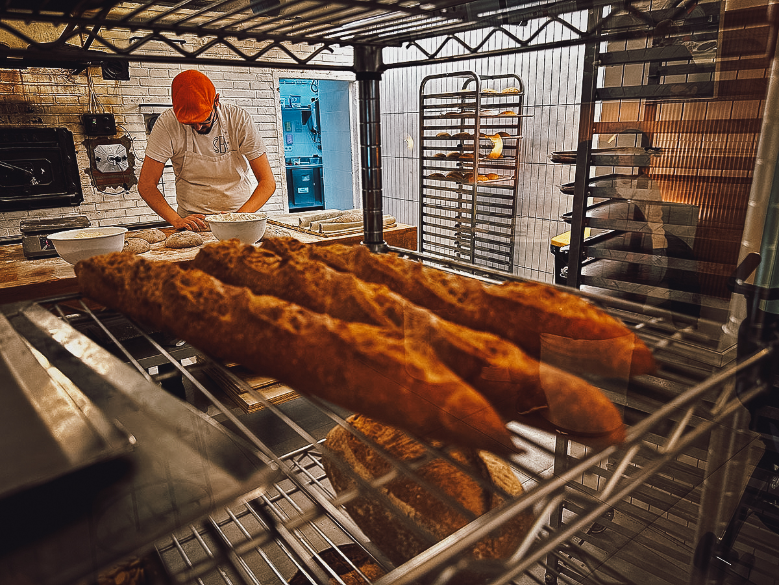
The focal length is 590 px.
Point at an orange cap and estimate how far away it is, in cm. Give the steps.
Location: (192, 97)
Endpoints: (191, 69), (193, 123)
Apparent size = sqrt((193 - 191)^2 + (123 - 69)^2) = 54 px
Physical size: about 23.1 cm
Distance from the camera = focal length * physical size / apparent size = 590 * 23.1 / 54 = 252.4 cm
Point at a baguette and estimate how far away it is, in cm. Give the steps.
Location: (299, 348)
Endpoints: (78, 264), (507, 433)
Apparent size = sqrt((507 - 78)^2 + (433 - 264)^2) = 461 px
Physical size: about 52.6 cm
Distance from the camera = focal length * physical size / apparent size = 590 * 52.6 / 461 = 67.3 cm
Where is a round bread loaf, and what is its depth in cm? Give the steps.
Location: (418, 495)
Endpoints: (323, 457), (529, 528)
Apparent size = sqrt((529 - 323)^2 + (528 - 457)^2) = 218 px
Physical size: about 23.1 cm
Distance from the camera = focal length * physical size / apparent size = 590 * 23.1 / 218 = 62.5 cm
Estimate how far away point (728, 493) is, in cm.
71.5
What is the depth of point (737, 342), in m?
0.668
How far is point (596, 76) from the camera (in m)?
0.687
